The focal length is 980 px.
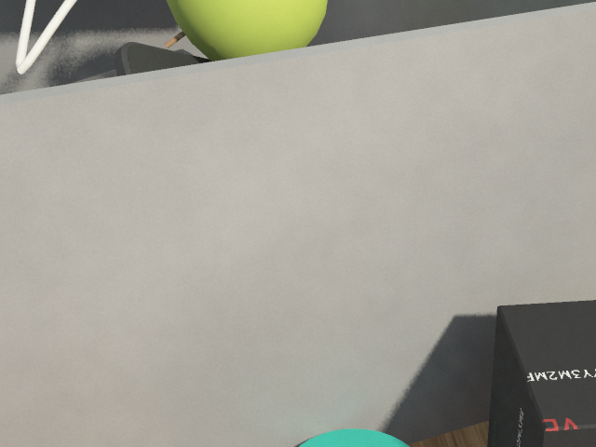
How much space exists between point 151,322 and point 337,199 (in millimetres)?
74

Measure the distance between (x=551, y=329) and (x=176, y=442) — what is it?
5.42 inches

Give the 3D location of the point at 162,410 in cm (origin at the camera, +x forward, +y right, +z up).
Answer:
(34.1, -4.7, -6.5)

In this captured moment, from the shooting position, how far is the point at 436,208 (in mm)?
342

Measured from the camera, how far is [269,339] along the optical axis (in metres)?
0.343

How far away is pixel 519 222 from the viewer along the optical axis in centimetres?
35.8

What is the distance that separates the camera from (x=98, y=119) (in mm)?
285

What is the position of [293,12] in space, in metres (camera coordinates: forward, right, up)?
(0.417, -0.002, 0.090)

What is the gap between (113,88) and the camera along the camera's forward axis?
0.925ft

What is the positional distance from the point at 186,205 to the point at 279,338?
6.6cm

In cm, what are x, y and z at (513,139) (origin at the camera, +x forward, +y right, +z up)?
(34.0, 7.5, 2.9)

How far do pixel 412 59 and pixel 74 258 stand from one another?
0.403 feet

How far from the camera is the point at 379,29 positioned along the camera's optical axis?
54.3 cm

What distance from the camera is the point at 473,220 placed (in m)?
0.350

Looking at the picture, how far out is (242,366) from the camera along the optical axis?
1.131ft

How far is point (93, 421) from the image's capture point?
0.333 m
